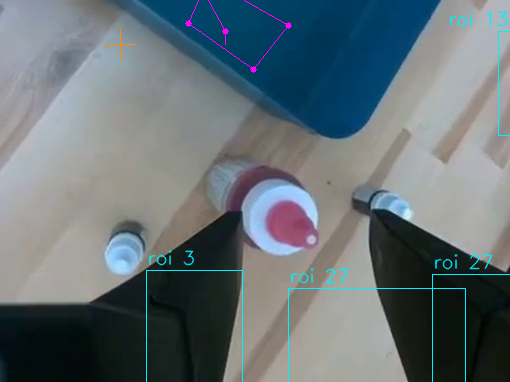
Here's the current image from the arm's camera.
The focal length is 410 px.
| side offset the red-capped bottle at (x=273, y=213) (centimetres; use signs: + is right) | -1.0 |
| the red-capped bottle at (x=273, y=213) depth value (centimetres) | 14.7 |
